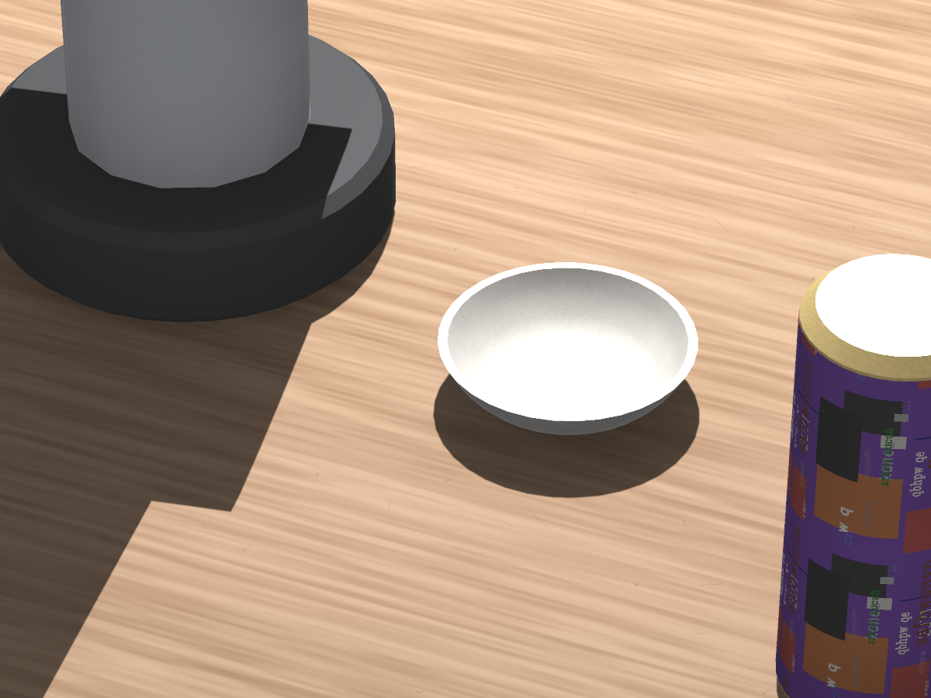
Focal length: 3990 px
The bowl at (567,347) is at a depth of 1.25 m.
From the lens, point (548,441) is about 1.22 m away.
The camera is separated from point (573,622) by 1.15 m.
The camera is separated from point (857,374) by 1.04 m.
The camera sees point (367,174) at a depth of 1.27 m.
The distance from the camera to point (224,37) is 1.23 m.
